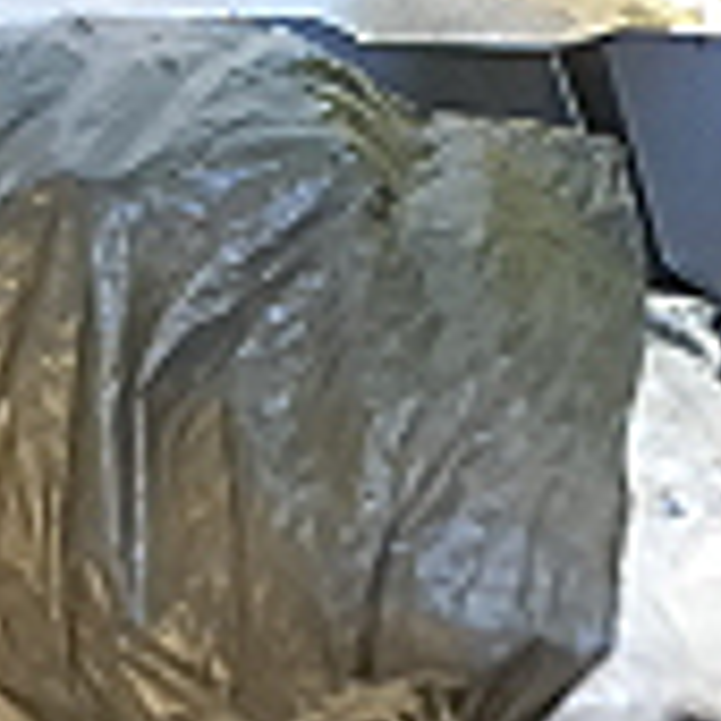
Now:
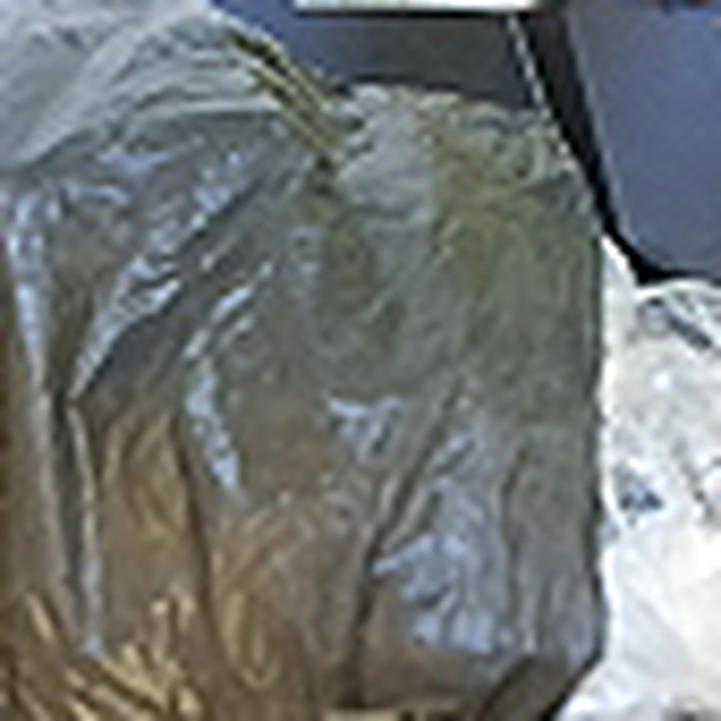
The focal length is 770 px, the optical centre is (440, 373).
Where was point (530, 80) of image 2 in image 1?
[572, 116]
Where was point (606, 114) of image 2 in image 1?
[646, 147]
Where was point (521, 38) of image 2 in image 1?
[564, 76]
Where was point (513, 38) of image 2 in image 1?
[555, 76]
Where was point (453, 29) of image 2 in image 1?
[502, 67]
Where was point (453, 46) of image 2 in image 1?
[502, 83]
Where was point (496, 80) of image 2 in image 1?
[541, 114]
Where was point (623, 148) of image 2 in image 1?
[662, 179]
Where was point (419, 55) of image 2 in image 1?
[470, 91]
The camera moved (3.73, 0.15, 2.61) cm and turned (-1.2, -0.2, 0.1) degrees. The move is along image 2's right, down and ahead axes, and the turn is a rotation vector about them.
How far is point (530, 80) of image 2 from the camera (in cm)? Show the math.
Same point in image 1: (572, 116)
Lens distortion: small
Corrected for the turn = (572, 116) rotated by (1.2, 0.2, -0.1) degrees = (575, 98)
Disparity in x = 575 - 530 = 45 px
Pixels from centre = 575 - 440 = 135 px
Depth = (focal length * move right - pixels from centre * move ahead) / disparity = (770 * 3.73 - 135 * 2.61) / 45 = (2872.1 - 352.35) / 45 = 2519.75 / 45 = 56.0 cm
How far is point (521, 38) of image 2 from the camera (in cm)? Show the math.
Same point in image 1: (564, 76)
Lens distortion: small
Corrected for the turn = (564, 76) rotated by (1.2, 0.2, -0.1) degrees = (567, 57)
Disparity in x = 567 - 521 = 46 px
Pixels from centre = 567 - 440 = 127 px
Depth = (focal length * move right - pixels from centre * move ahead) / disparity = (770 * 3.73 - 127 * 2.61) / 46 = (2872.1 - 331.47) / 46 = 2540.63 / 46 = 55.2 cm
